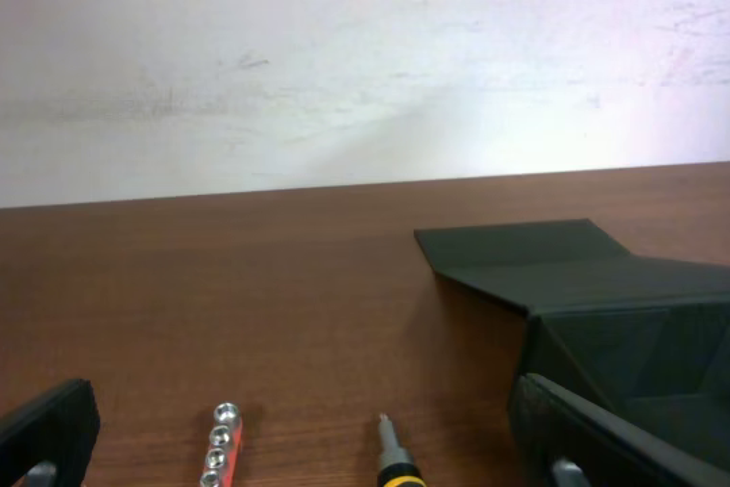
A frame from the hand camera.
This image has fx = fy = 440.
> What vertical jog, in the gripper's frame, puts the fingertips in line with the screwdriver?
Just 0.141 metres down.
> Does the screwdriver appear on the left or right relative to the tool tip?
For the screwdriver, it's right.
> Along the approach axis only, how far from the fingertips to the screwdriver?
0.093 metres from the fingertips.
